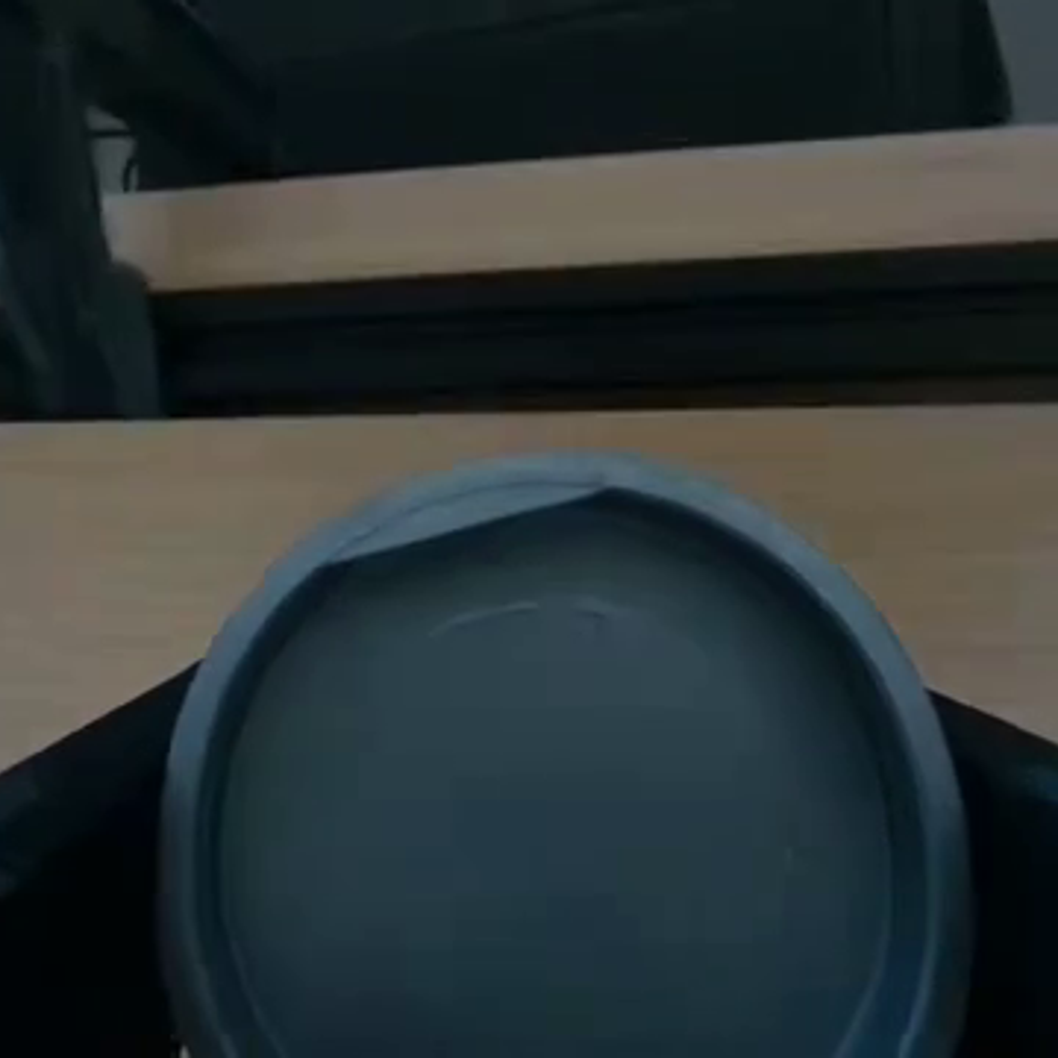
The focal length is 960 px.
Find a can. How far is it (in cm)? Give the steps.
Position in the image: (562, 771)
Endpoints: (168, 758), (950, 758)
Apparent size = 950 - 168 = 782 px
True size ≈ 6.3 cm
Distance from the camera = focal length × true size / apparent size = 960 × 6.3 / 782 = 7.7 cm
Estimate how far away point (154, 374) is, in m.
0.166
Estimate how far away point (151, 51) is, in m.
0.191
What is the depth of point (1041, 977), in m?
0.070
